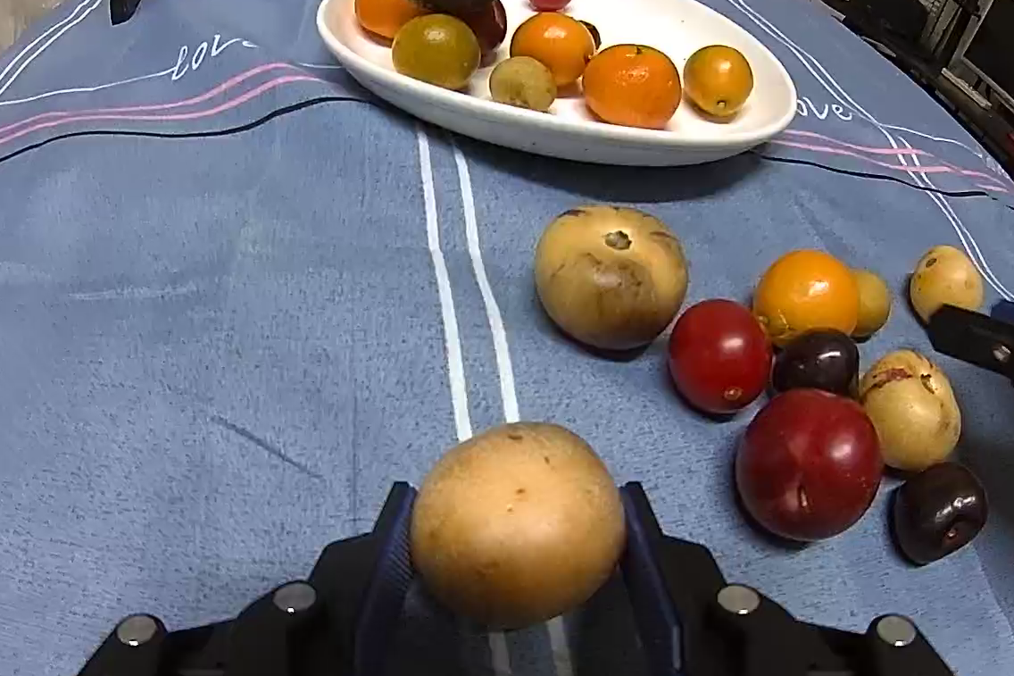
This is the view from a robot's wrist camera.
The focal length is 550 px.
Between the red tomato @ x=719, y=354 and the round tan fruit @ x=516, y=522, which is wider in real life?
The round tan fruit.
In image coordinates, must the white oval plate @ x=626, y=7 move up or down to reach the round tan fruit @ x=516, y=522?
Down.
For the red tomato @ x=719, y=354 to end up at the round tan fruit @ x=516, y=522, does it shift right or left?
Left.
The round tan fruit @ x=516, y=522 is the goal: which vertical direction on screen gets the red tomato @ x=719, y=354 there?
Down.
The red tomato @ x=719, y=354 is staying where it is; to get the white oval plate @ x=626, y=7 there, must it go farther from the camera or closer to it?
Closer.
